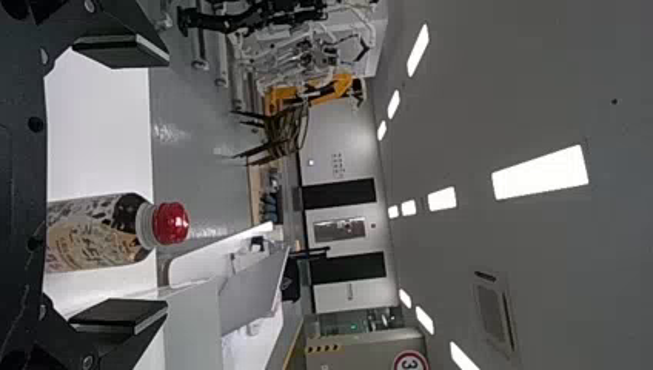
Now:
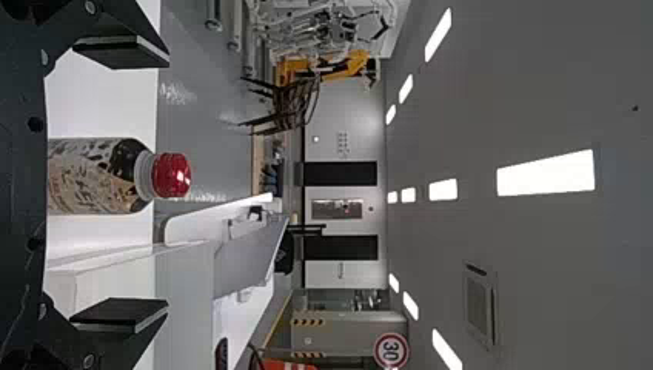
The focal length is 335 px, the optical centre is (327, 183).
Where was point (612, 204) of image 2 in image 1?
[607, 196]
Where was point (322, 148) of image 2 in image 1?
[318, 171]
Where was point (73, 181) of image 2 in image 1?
[80, 239]
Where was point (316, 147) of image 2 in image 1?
[312, 170]
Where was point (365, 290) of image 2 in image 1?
[377, 309]
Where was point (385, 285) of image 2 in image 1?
[397, 302]
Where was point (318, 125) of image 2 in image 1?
[311, 149]
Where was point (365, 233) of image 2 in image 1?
[371, 251]
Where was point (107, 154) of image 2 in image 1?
[109, 211]
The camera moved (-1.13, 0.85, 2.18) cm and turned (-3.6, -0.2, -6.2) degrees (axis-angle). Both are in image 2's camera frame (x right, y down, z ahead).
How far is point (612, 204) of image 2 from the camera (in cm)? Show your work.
Same point in image 1: (607, 196)
Lens distortion: small
With the camera's turn undone = (607, 196) rotated by (3.6, 0.2, 6.2) degrees = (606, 205)
Shift in x = 606 − 612 = -6 px, too small to triangulate
Depth by eye ≈ 179.0 cm
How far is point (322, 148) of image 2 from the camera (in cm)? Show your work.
Same point in image 1: (318, 171)
Lens distortion: small
With the camera's turn undone = (318, 171) rotated by (3.6, 0.2, 6.2) degrees = (322, 149)
Shift in y = 149 − 148 = 1 px, too small to triangulate
Depth by eye ≈ 773.5 cm
